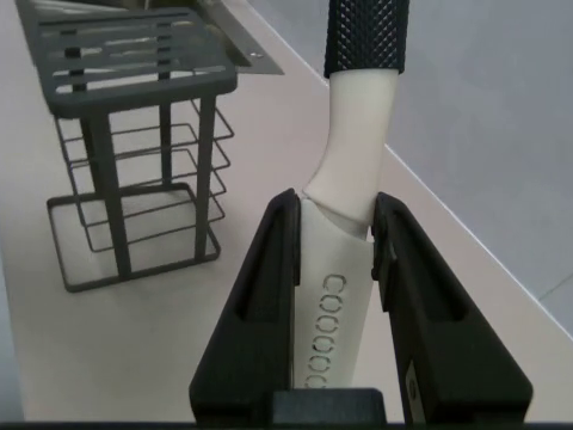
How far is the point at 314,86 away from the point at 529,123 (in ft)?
1.184

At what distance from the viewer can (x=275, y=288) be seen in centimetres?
8.8

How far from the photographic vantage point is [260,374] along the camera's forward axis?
6.8cm

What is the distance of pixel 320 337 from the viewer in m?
0.131

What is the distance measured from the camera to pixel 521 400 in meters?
0.062

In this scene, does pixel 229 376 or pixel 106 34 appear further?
pixel 106 34

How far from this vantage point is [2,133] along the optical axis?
1.577ft

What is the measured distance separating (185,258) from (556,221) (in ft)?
1.618

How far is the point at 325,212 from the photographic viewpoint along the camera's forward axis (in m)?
0.114

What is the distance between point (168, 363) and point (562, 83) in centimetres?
56.1

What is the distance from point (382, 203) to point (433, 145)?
60.8 centimetres

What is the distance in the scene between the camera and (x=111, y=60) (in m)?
0.265

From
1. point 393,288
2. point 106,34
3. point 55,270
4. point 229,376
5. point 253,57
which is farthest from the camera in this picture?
point 253,57

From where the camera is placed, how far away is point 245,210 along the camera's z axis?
47.9 cm

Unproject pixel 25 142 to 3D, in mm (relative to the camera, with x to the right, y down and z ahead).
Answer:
(-309, -86, 478)

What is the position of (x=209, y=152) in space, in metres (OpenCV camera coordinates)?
(-0.061, -0.050, 0.314)

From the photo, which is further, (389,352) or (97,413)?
(389,352)

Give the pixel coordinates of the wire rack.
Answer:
(121, 54)
